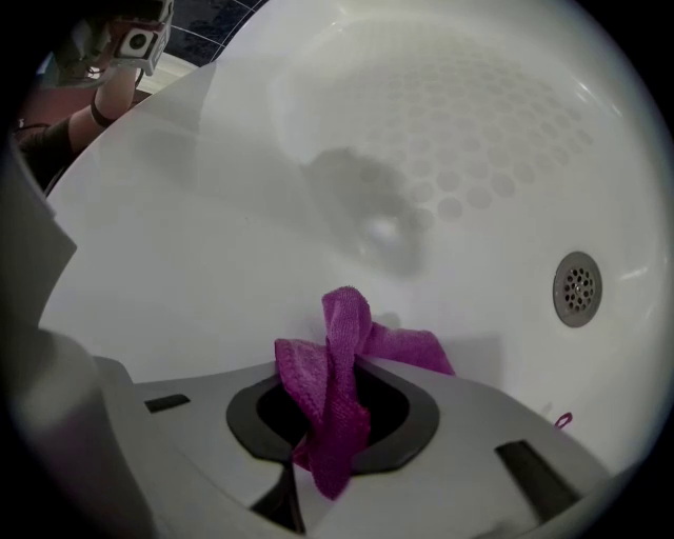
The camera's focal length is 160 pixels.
**Question:** Which is more close to camera, the purple cloth seen at (339,346) or the spot at (334,155)?
**Answer:** the purple cloth seen at (339,346)

**Question:** Which is farther away in this picture, the spot at (269,375) or the spot at (471,237)?
**Answer:** the spot at (471,237)

**Question:** From the camera, how far is the spot at (365,204)? Answer in inches.
**Answer:** 7.1 inches

**Question:** If I'm looking through this camera, how far away is the spot at (456,284)? Answer in inches.
**Answer:** 5.3 inches

**Question:** Say the depth of the spot at (441,147). Answer in inches.
**Answer:** 5.3 inches

**Question:** how far away is the spot at (380,272) from the camera in this shot
Answer in inches.
**Answer:** 6.7 inches

